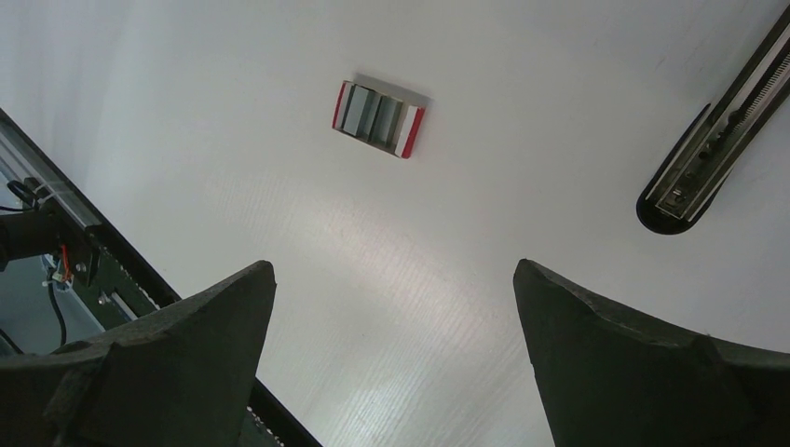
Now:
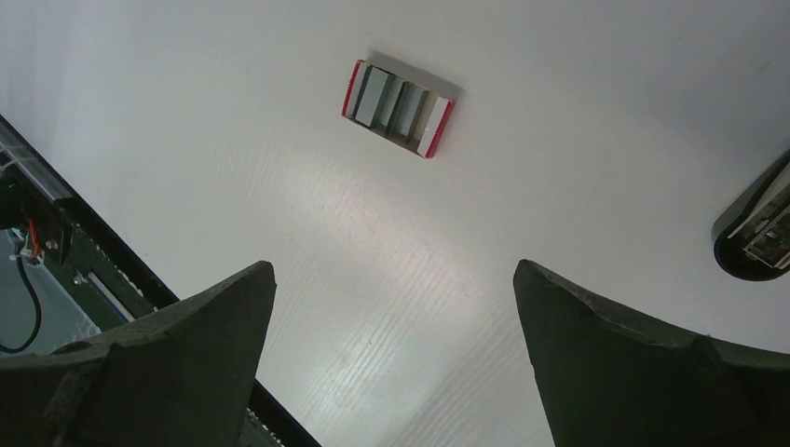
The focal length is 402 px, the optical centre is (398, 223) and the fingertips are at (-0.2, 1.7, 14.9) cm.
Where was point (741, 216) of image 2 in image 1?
[652, 180]
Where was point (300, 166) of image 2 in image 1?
[299, 176]
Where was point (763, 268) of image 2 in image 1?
[676, 222]
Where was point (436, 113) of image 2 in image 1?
[408, 120]
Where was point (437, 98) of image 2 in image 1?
[408, 107]
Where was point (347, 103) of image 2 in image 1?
[336, 118]
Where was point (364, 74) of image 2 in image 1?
[349, 92]
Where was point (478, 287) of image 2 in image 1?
[454, 271]
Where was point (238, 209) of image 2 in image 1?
[246, 220]
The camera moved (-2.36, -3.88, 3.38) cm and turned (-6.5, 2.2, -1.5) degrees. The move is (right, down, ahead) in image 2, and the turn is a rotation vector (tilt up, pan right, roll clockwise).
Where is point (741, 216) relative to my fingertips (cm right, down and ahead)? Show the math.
In image 1: (652, 180)
Lens distortion: small
Without the rotation = (652, 180) rotated by (6.5, -2.2, 1.5) degrees = (637, 141)
Disparity in x = 637 - 741 = -104 px
Pixels from centre = 637 - 398 = 239 px
Depth = (focal length · move right - pixels from centre · move ahead) / disparity = (402 · (-2.36) - 239 · 3.38) / (-104) = (-948.72 - 807.82) / (-104) = -1756.54 / (-104) = 16.9 cm
Right of the camera ≈ 14.6 cm
Down from the camera ≈ -0.3 cm
From the fingertips = (right, down, depth) - fingertips = (14.6, -0.3, 16.9) - (-0.2, 1.7, 14.9) = (14.8, -2.0, 2.0) cm
Would the fingertips close on that exact spot? no
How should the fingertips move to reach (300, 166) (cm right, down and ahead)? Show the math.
In image 1: (299, 176)
Lens distortion: small
Without the rotation = (299, 176) rotated by (6.5, -2.2, 1.5) degrees = (282, 125)
Disparity in y = 125 - 166 = -41 px
Pixels from centre = 125 - 223 = -98 px
Depth = (focal length · move down - pixels from centre · move ahead) / disparity = (402 · (-3.88) - (-98) · 3.38) / (-41) = (-1559.76 - (-331.24)) / (-41) = -1228.52 / (-41) = 30.0 cm
Right of the camera = (x - centre x) · depth / focal length = (300 - 398) · 30.0 / 402 = -7.3 cm
Down from the camera = (y - centre y) · depth / focal length = (166 - 223) · 30.0 / 402 = -4.3 cm
From the fingertips = (right, down, depth) - fingertips = (-7.3, -4.3, 30.0) - (-0.2, 1.7, 14.9) = (-7.1, -6.0, 15.1) cm
Would the fingertips close on that exact spot? no
